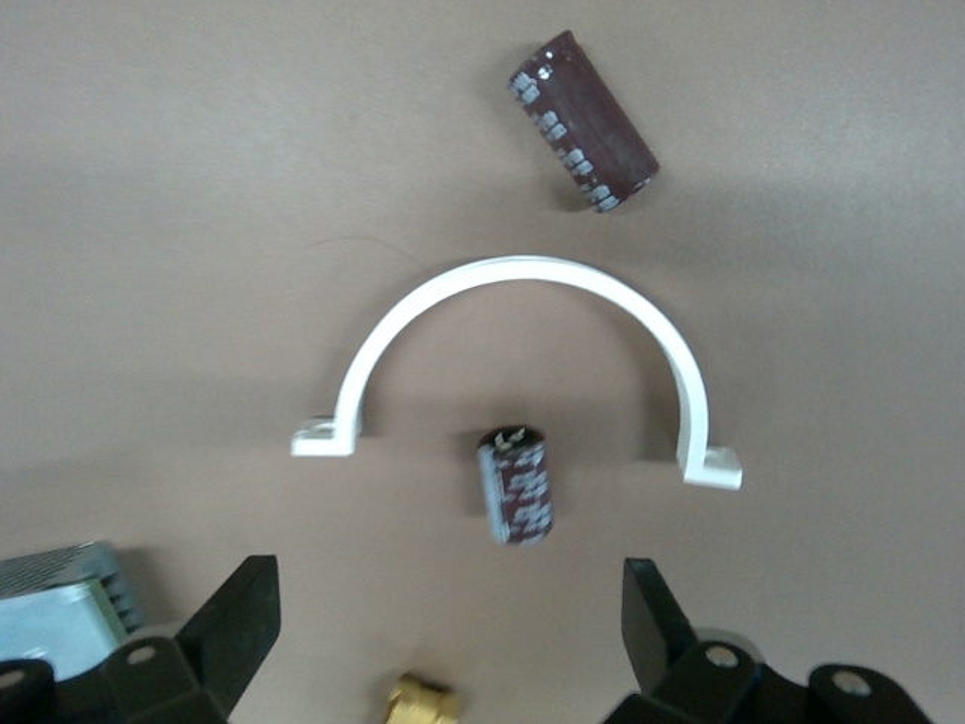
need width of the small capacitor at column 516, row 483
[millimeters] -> 30mm
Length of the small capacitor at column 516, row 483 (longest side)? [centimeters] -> 5.2cm
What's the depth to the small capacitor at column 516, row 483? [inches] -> 10.1in
